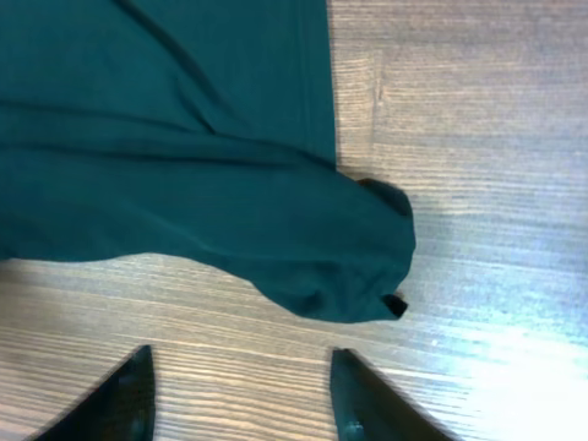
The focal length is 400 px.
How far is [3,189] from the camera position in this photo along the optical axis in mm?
303

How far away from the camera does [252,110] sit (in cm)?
26.3

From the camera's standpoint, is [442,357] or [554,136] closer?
[554,136]

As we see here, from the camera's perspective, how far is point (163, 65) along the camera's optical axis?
0.861 ft

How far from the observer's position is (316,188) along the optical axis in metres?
0.270

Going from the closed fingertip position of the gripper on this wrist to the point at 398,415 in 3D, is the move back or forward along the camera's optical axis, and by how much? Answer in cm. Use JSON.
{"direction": "back", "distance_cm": 3.1}

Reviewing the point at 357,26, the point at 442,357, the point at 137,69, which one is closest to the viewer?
the point at 357,26

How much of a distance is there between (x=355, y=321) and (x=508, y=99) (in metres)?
0.170

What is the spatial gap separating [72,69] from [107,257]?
145 millimetres

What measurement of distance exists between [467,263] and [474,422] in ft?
0.410

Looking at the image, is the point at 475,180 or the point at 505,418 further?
the point at 505,418

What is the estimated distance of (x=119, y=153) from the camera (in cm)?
28.3

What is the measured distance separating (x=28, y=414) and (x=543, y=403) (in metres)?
0.455

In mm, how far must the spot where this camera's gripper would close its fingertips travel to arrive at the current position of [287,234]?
186

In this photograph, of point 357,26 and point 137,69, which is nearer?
point 357,26

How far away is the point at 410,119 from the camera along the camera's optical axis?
0.833 ft

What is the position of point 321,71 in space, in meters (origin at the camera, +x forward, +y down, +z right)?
(0.252, -0.094, 0.017)

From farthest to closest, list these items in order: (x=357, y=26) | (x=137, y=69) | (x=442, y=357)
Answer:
(x=442, y=357) > (x=137, y=69) > (x=357, y=26)

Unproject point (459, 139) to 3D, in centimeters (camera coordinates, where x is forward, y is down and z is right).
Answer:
(25.4, -5.0, 10.1)

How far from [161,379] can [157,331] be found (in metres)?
0.048

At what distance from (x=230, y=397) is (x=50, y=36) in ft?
1.032

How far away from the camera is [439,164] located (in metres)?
0.259

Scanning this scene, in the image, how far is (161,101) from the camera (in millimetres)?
269

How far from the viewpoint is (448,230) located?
27.0cm

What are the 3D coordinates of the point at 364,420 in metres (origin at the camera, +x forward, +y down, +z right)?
(0.072, 0.035, 0.012)

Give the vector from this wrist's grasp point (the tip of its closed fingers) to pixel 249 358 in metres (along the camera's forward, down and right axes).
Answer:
(0.223, 0.076, -0.026)

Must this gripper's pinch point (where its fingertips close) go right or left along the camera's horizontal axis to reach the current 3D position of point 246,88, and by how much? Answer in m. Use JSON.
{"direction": "left", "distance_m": 0.021}
